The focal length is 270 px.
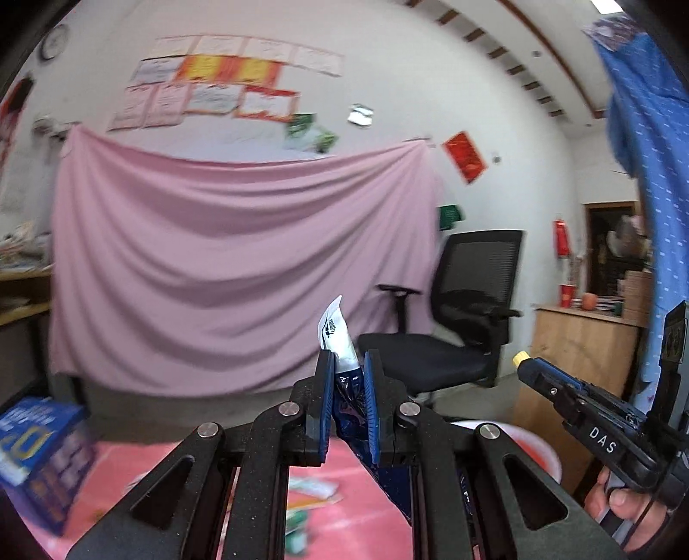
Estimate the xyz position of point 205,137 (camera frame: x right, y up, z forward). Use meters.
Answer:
(-0.613, 0.670, 0.889)

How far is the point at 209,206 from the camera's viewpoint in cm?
89.3

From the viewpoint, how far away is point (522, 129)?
1792mm

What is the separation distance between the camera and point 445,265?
1164 millimetres

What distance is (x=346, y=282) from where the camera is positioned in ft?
3.775

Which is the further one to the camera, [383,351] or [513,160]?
[513,160]

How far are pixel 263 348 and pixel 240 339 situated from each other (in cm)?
10.1

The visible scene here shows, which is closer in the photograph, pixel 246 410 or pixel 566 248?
pixel 246 410

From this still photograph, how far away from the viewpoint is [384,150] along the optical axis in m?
1.203

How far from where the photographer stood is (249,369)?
3.240ft

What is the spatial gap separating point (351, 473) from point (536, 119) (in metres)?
3.517

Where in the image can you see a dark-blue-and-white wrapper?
(345,378)

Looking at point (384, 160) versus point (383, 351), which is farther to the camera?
point (384, 160)

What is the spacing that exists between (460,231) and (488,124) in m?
1.082

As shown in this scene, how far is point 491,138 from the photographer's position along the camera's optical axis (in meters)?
1.582

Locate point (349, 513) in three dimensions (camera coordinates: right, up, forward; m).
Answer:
(0.004, -0.251, 0.220)

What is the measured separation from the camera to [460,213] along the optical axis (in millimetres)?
1262

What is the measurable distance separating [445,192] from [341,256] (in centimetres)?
72.6
